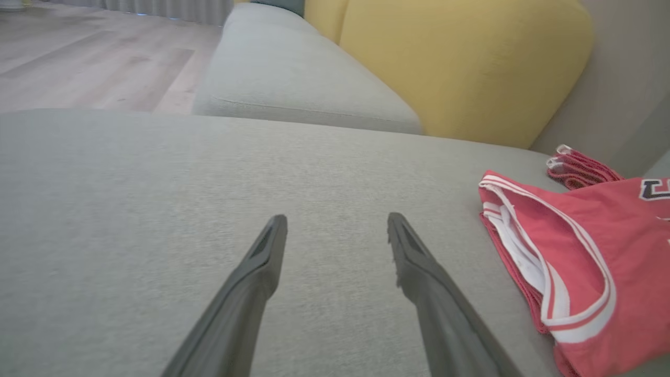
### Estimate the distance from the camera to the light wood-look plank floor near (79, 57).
Looks like 139.3 centimeters.

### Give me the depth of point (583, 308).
It's 18.2 centimeters away.

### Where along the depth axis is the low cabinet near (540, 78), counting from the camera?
I can't see the low cabinet here.

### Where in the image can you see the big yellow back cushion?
(450, 63)

